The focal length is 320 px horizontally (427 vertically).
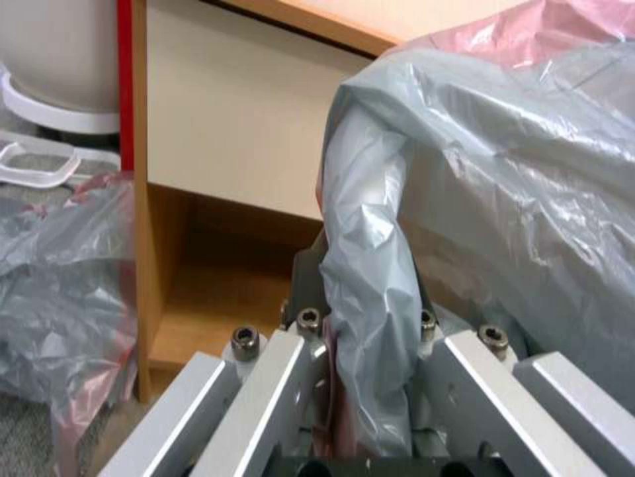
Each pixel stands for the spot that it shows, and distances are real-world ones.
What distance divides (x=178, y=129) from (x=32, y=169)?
66.2 cm

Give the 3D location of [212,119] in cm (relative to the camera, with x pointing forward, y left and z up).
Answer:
(33.1, 10.8, 9.2)

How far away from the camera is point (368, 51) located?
1.018ft

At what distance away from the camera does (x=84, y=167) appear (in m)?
0.808

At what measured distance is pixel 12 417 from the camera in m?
0.401

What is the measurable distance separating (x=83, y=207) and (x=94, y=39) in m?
0.509

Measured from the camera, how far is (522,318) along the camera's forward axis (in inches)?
4.61

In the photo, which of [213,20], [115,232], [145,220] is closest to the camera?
[213,20]

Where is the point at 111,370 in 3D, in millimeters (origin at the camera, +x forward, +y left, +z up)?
(332, 215, -103)

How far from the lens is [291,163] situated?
1.183ft

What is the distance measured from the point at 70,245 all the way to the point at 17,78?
64.0 cm

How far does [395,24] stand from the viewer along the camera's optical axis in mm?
309

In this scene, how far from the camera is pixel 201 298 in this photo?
1.779 feet

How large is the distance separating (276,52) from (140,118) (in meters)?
0.146

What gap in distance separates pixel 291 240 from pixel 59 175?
54.5cm

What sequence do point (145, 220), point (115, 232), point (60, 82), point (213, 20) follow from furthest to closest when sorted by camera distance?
point (60, 82)
point (115, 232)
point (145, 220)
point (213, 20)

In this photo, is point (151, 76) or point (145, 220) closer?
point (151, 76)

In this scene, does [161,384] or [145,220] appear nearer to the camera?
[145,220]

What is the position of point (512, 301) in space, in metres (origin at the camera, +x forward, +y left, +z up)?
(0.117, -0.072, -0.017)

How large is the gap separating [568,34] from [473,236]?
7.6cm

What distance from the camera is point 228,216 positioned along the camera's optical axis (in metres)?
0.686

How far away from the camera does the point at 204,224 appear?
2.251 ft
